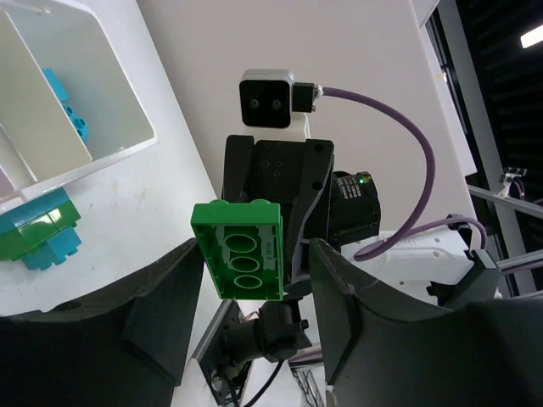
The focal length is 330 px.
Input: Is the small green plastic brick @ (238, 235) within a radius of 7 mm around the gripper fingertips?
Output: No.
